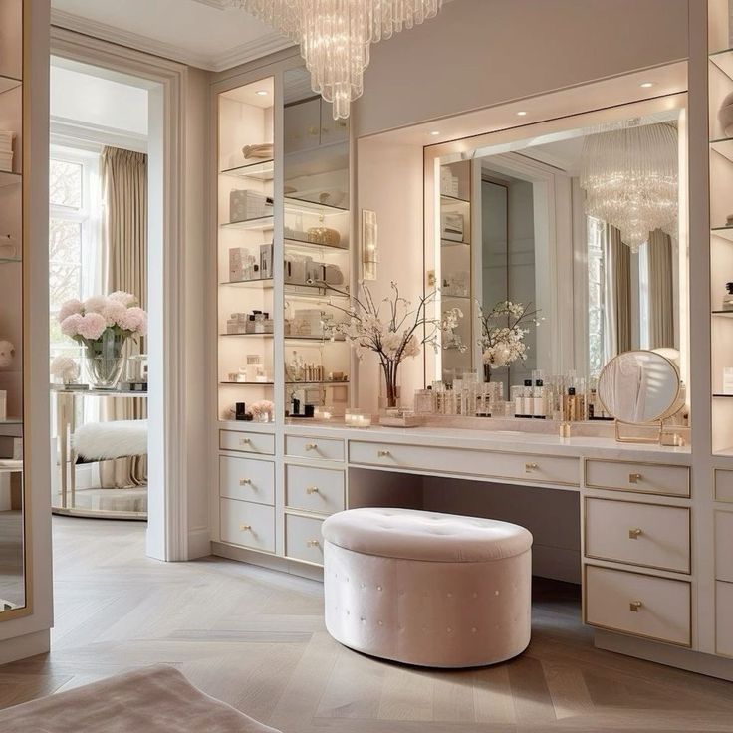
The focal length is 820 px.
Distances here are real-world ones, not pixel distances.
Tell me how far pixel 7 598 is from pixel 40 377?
886mm

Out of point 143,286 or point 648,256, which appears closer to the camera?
point 648,256

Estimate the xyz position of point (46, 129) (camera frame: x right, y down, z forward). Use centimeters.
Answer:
(-133, -98, 341)

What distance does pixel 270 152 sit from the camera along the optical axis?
4793 mm

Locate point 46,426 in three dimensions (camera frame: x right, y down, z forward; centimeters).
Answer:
(-132, 25, 339)

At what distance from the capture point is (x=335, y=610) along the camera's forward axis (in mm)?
3389

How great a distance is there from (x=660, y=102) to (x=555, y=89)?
51 centimetres

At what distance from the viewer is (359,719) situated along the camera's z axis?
268 centimetres

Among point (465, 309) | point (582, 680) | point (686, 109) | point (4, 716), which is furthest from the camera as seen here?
point (465, 309)

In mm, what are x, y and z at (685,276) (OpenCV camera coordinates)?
(1429, -404, 3674)

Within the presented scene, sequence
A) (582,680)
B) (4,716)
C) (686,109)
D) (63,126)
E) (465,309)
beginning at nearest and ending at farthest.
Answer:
(4,716)
(582,680)
(686,109)
(465,309)
(63,126)

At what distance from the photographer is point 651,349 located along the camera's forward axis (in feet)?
12.4

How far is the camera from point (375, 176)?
15.0ft

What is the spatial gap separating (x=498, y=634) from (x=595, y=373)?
1454 millimetres

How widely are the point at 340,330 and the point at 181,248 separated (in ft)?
3.59

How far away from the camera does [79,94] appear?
6.02 metres

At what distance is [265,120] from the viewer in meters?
5.12

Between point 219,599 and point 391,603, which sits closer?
point 391,603

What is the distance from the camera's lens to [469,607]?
3070 mm

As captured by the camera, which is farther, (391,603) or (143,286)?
(143,286)

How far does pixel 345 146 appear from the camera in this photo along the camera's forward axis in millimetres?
4484

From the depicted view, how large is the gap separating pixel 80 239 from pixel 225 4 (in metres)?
3.85

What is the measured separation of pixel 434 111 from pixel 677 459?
6.81ft
